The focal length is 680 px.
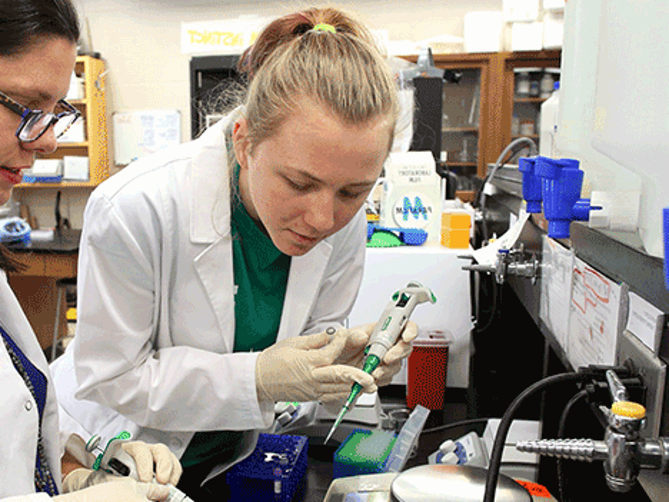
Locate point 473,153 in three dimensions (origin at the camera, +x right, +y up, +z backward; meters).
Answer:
(1.10, 0.78, -5.63)

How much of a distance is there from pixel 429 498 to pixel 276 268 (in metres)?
0.71

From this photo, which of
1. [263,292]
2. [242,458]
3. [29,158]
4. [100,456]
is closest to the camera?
[29,158]

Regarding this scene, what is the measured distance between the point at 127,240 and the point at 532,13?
15.1 feet

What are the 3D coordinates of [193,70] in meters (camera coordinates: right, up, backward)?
(-0.93, 1.19, -4.38)

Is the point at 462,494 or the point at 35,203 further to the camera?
the point at 35,203

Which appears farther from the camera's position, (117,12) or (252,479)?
(117,12)

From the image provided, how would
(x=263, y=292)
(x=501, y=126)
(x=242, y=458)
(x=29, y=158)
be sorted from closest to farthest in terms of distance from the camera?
(x=29, y=158)
(x=242, y=458)
(x=263, y=292)
(x=501, y=126)

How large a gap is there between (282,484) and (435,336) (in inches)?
30.8

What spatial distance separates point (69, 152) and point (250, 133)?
505cm

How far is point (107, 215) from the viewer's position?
122 centimetres

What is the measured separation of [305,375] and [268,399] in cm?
11

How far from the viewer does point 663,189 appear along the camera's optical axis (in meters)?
0.83

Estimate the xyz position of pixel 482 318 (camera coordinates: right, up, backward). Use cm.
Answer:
(45, -21, -220)

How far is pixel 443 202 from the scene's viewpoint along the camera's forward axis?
2320 millimetres

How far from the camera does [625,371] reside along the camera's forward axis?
0.89 metres

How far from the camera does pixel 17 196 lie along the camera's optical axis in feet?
19.6

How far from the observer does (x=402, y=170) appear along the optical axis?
90.0 inches

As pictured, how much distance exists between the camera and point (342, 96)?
43.6 inches

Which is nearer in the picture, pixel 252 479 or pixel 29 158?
pixel 29 158

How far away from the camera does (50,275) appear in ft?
13.2

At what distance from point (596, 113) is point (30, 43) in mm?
937

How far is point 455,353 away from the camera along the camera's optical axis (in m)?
1.86
